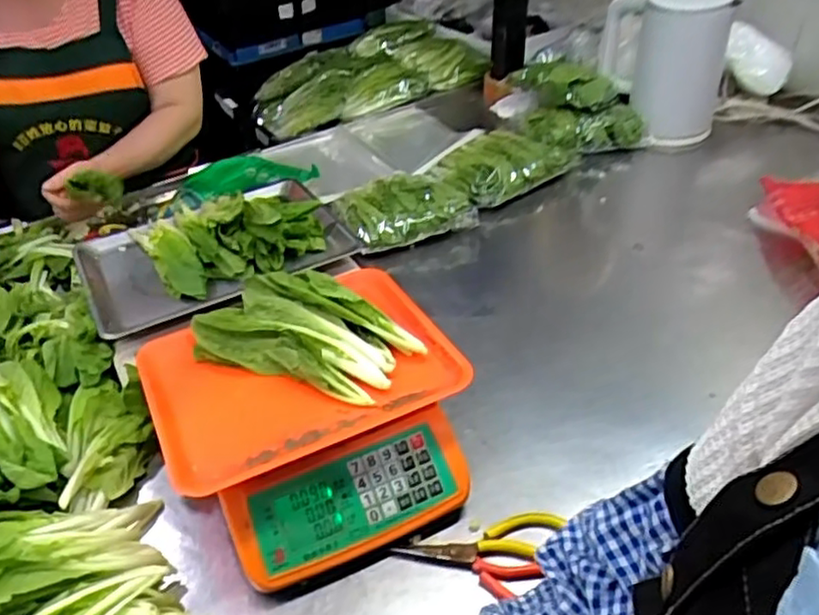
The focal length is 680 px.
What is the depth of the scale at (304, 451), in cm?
71.9
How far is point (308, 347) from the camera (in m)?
0.692
